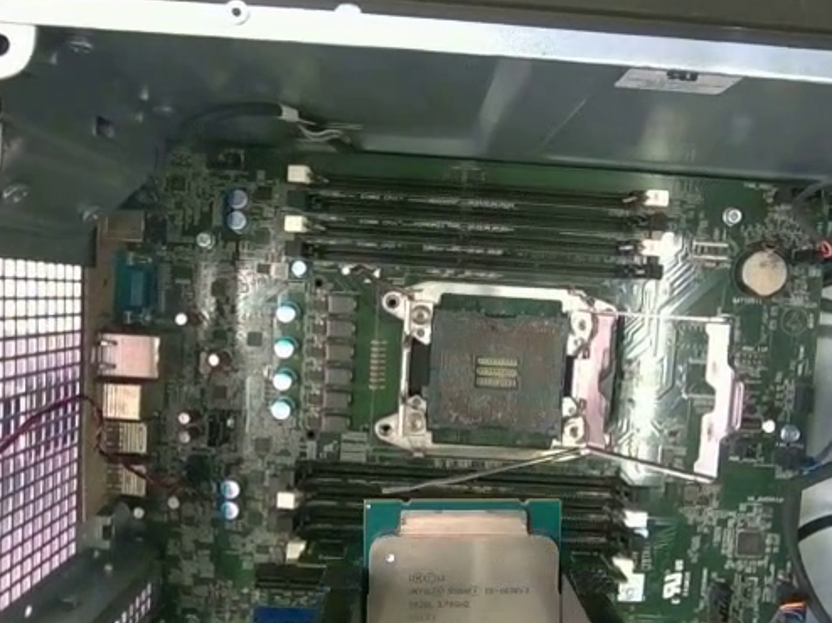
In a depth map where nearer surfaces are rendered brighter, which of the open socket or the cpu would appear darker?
the open socket
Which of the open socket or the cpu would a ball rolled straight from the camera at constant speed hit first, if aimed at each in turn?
the cpu
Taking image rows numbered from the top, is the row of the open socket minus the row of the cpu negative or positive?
negative
